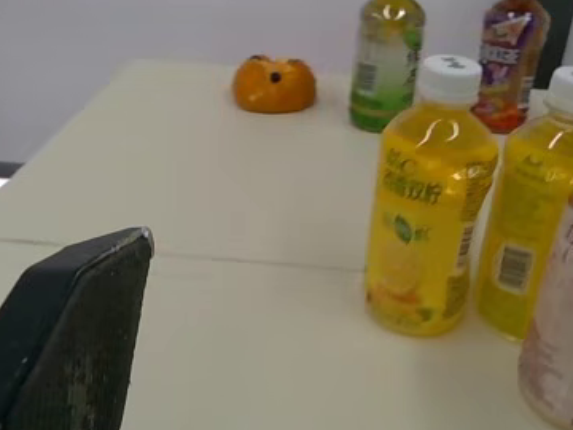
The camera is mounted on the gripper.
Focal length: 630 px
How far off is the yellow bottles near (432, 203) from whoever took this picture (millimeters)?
around 312 mm
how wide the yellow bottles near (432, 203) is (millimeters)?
around 56 mm
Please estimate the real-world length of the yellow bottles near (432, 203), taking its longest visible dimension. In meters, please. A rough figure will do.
around 0.16 m
